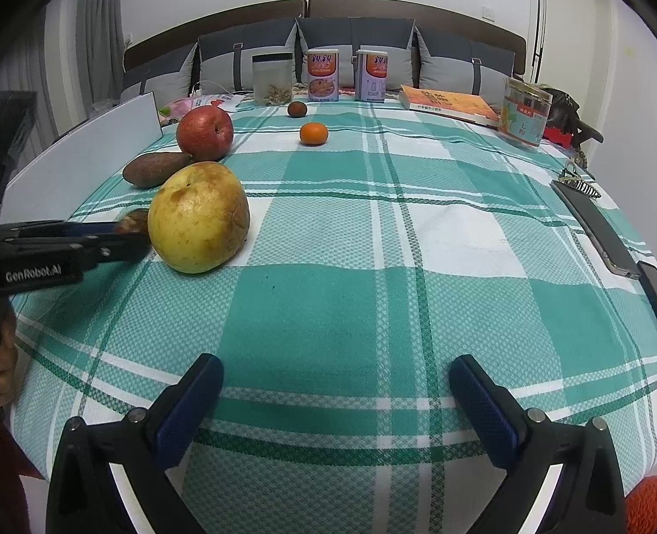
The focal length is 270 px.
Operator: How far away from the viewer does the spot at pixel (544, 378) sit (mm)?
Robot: 93 mm.
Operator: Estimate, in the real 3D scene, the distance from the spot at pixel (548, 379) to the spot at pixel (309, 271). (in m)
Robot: 0.144 m.
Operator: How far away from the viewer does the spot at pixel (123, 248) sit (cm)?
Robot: 13.7 cm.
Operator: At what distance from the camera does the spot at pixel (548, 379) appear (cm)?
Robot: 9.2 cm.
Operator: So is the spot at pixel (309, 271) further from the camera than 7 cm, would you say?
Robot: Yes.
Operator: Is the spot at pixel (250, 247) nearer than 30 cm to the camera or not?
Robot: Yes.
